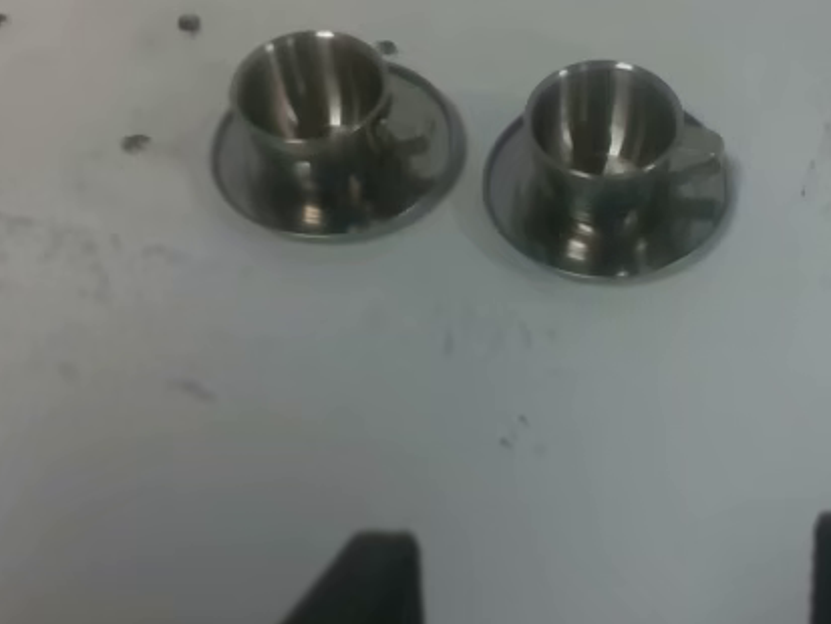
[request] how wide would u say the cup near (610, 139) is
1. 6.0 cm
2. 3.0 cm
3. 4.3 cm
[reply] 1.
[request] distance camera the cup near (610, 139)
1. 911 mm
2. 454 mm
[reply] 2.
